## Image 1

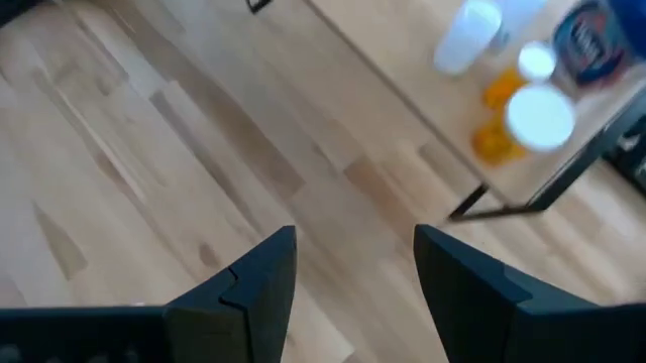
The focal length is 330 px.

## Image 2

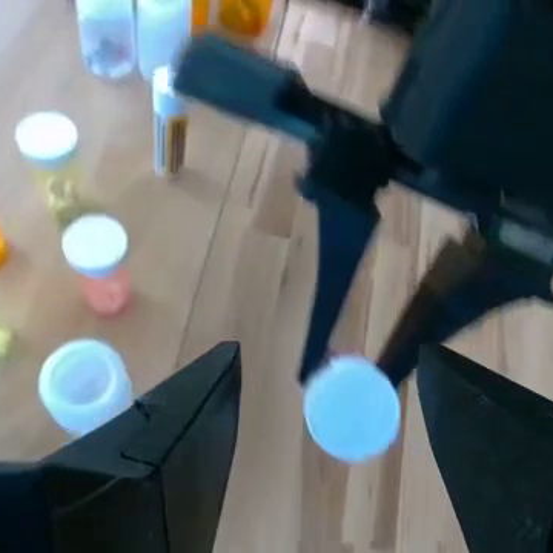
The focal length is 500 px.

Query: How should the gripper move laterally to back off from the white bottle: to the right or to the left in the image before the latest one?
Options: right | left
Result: left
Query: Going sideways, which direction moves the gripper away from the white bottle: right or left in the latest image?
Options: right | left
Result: right
